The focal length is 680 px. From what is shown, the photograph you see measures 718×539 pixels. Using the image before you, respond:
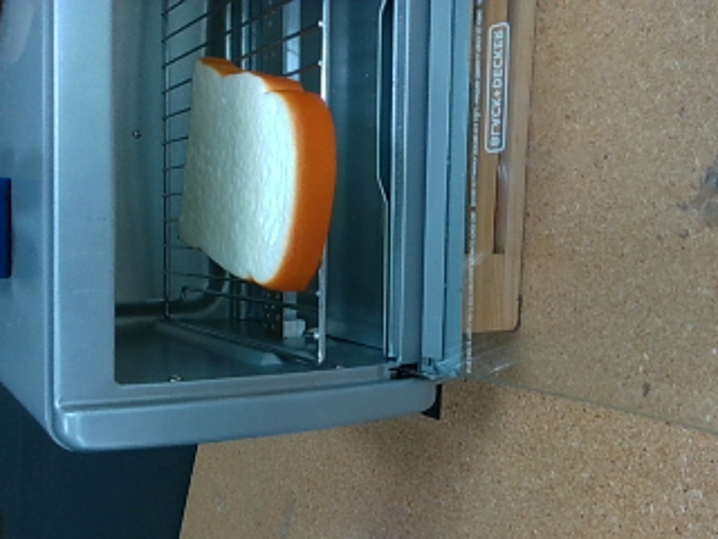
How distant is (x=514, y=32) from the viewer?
0.37 m

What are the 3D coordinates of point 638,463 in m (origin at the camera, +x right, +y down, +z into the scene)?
(0.132, 0.096, 0.340)

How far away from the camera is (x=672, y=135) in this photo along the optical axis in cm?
32.4

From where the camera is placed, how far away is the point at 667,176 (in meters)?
0.33

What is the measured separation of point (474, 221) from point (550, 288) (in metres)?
0.07

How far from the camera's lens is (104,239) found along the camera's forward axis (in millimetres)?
285

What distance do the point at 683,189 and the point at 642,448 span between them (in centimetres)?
12.6

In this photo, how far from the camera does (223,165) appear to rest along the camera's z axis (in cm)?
35.8

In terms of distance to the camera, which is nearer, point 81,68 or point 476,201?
point 81,68

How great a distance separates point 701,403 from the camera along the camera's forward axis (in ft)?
1.03

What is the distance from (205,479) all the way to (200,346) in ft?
1.42

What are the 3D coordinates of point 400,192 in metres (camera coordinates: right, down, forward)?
(0.015, -0.039, 0.353)

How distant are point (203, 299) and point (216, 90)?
0.671 feet

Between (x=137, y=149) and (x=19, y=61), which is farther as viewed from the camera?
(x=137, y=149)

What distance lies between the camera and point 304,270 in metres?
0.32

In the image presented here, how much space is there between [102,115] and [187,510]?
0.65 m

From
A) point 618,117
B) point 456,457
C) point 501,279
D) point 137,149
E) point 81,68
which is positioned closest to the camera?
point 81,68

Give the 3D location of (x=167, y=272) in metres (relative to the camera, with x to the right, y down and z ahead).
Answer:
(-0.151, 0.003, 0.510)

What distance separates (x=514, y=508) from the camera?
40.5cm

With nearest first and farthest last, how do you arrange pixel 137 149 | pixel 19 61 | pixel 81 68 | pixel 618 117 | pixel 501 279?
pixel 81 68 < pixel 19 61 < pixel 618 117 < pixel 501 279 < pixel 137 149

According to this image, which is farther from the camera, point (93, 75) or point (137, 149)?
point (137, 149)

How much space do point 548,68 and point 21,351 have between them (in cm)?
30.7

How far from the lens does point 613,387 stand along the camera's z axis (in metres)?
0.35
